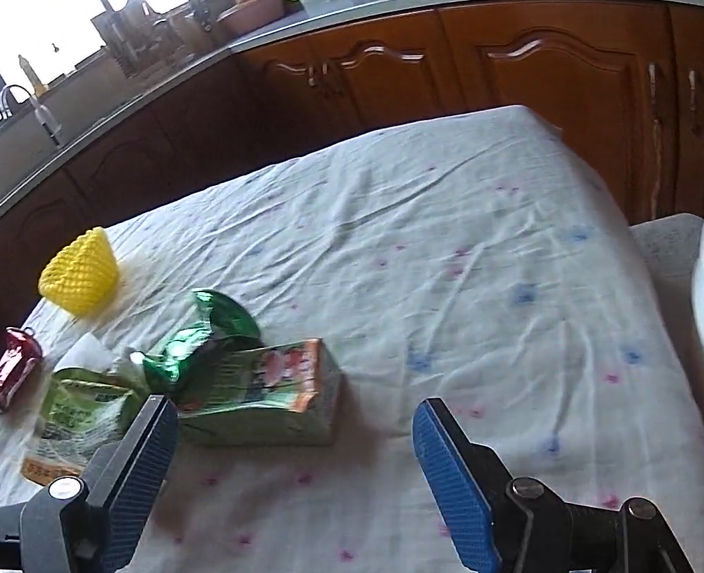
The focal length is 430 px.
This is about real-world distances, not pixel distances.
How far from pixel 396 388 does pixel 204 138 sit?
1.370m

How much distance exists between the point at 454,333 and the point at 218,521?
0.160m

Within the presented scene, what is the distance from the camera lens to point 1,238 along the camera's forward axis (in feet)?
3.304

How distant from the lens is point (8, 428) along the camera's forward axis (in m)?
0.301

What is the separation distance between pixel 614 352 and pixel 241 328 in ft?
0.681

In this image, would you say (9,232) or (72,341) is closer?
(72,341)

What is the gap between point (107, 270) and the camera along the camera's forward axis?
424mm

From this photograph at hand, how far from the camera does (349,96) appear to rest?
1076 millimetres

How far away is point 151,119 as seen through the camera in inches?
48.44

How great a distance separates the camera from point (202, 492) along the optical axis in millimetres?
204

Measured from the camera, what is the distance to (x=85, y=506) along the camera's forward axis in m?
0.064

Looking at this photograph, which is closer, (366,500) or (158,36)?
(366,500)

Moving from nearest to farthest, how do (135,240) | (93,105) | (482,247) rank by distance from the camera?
(482,247) → (135,240) → (93,105)

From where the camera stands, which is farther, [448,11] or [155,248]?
[448,11]

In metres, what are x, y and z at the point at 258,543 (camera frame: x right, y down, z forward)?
(-0.040, 0.121, 0.173)

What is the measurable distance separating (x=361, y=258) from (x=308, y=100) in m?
1.059

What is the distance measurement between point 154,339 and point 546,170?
342mm

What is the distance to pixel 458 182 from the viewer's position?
335 mm

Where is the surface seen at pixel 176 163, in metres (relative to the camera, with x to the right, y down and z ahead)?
(-0.583, -0.421, 1.321)

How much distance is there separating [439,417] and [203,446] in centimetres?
17.2

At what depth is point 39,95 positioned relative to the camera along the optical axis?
125.4 cm

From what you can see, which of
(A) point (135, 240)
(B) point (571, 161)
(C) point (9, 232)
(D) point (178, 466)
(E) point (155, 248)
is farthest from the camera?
(C) point (9, 232)

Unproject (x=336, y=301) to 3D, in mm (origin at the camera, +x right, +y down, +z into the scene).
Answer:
(-10, 10, 286)
